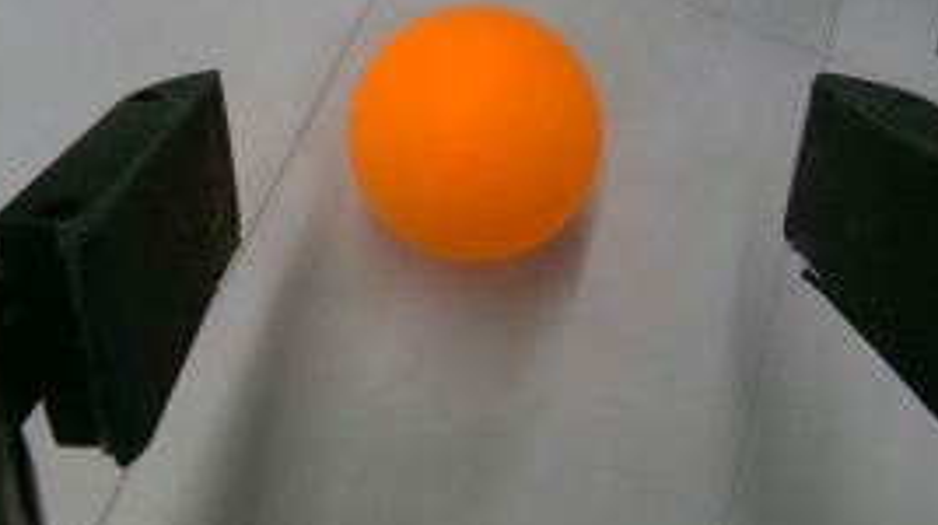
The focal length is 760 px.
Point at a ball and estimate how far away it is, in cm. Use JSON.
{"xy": [477, 134], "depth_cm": 10.4}
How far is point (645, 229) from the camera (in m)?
0.141
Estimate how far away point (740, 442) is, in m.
0.129
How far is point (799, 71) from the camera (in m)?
0.159
